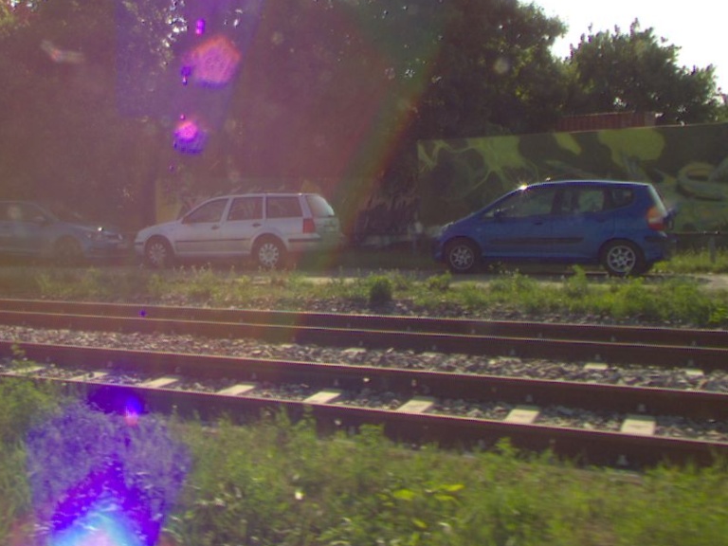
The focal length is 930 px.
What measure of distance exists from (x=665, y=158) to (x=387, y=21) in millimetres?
10633

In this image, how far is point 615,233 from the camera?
15646mm

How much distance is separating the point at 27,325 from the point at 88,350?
2.60m

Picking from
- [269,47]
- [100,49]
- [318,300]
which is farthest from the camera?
[269,47]

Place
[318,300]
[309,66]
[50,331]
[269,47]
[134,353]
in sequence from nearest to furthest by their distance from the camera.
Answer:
[134,353] → [50,331] → [318,300] → [309,66] → [269,47]

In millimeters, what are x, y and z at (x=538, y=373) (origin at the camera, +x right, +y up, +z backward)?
(1218, -687, -7320)

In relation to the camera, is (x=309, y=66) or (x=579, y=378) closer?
(x=579, y=378)

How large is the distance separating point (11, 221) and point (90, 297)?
8351 mm

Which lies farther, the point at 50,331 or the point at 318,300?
the point at 318,300

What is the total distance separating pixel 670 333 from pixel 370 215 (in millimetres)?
28012

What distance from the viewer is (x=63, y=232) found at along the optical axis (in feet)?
62.6

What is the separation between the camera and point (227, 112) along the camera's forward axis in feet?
91.6

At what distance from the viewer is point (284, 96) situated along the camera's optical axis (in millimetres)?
28755

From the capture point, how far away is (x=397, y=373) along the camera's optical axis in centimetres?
728

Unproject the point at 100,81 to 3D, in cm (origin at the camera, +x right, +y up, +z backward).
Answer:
(-685, 482, -2345)

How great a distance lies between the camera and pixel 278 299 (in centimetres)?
1142

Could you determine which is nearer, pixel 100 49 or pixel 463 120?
pixel 100 49

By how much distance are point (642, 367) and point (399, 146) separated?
2549 cm

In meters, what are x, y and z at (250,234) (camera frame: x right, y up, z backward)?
(-2.17, 0.69, -17.81)

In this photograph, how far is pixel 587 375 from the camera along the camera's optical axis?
23.6 ft

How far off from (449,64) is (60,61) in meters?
13.5

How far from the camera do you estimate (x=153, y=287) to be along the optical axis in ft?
39.9

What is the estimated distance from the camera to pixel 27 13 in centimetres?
2815
